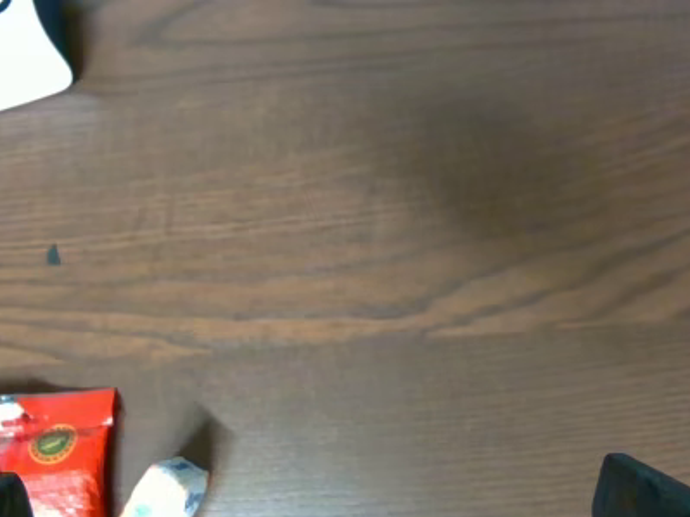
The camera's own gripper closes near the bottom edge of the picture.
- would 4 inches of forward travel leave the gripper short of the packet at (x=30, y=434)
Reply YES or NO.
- YES
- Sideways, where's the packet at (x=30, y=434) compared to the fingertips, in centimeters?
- left by 16.8 centimeters
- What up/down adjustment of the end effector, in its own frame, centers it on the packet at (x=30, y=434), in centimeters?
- down by 14.4 centimeters
